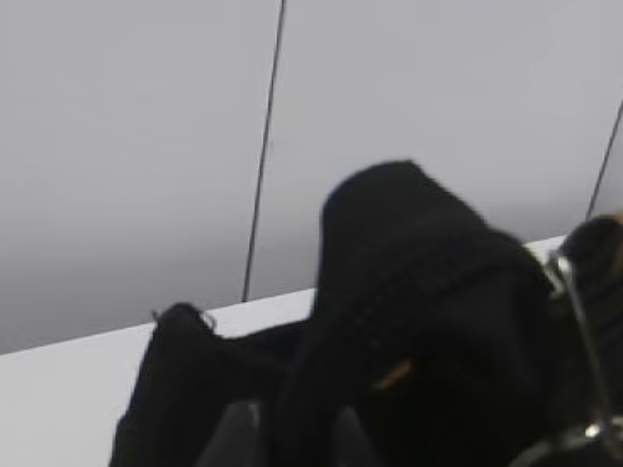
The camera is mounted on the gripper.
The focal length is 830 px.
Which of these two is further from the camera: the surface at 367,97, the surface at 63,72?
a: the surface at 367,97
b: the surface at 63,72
a

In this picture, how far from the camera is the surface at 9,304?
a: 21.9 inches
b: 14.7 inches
a

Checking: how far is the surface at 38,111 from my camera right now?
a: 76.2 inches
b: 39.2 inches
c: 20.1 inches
c

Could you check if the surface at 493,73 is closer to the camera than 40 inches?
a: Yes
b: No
a

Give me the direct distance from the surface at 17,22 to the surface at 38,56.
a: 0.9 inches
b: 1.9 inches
a

